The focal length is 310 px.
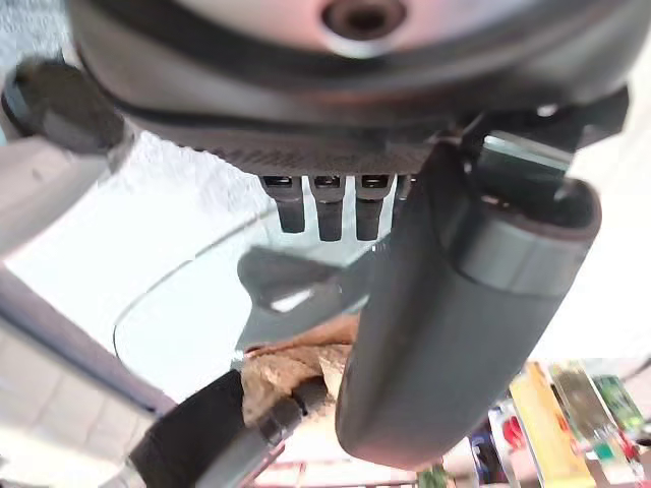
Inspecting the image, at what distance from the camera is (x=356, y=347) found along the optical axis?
0.280 ft

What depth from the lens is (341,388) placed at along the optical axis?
4.14 inches

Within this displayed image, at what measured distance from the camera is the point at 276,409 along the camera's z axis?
0.761 ft

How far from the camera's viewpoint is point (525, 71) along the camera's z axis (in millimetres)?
46

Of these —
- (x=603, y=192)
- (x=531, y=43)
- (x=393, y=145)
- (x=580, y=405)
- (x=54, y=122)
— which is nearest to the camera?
(x=531, y=43)

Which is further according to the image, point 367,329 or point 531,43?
point 367,329

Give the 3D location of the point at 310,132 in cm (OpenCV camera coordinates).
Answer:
(-0.6, -2.4, 6.0)

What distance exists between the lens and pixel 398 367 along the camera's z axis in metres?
0.07

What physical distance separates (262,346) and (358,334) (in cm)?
21.8

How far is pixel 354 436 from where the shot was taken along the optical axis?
0.317 feet

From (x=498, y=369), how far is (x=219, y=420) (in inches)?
9.72

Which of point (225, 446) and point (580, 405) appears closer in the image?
point (225, 446)

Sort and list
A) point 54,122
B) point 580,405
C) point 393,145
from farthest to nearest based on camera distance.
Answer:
1. point 580,405
2. point 54,122
3. point 393,145

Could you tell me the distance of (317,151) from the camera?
7.1cm

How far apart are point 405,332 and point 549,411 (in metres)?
0.64

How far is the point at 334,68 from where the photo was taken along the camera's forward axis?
49 millimetres

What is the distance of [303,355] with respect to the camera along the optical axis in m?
0.27

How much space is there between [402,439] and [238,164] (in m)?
0.09

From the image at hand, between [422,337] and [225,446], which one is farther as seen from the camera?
[225,446]

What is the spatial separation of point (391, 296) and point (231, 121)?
4.8 cm

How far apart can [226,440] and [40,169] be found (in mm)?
238

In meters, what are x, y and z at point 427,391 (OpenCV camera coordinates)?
(0.020, 0.032, 0.071)

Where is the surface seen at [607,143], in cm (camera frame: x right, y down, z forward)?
(26.0, -10.8, 29.8)
